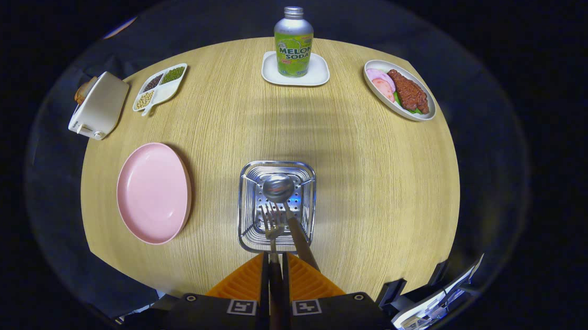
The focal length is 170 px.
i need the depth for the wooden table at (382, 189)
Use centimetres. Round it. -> The depth is 25 centimetres.
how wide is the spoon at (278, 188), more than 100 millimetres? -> no
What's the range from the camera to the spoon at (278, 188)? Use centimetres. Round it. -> Approximately 26 centimetres.
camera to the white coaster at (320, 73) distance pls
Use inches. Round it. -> Approximately 11 inches.
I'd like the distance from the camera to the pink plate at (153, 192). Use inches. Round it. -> Its depth is about 11 inches.
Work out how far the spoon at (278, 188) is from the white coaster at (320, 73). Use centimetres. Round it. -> I'd say 28 centimetres.
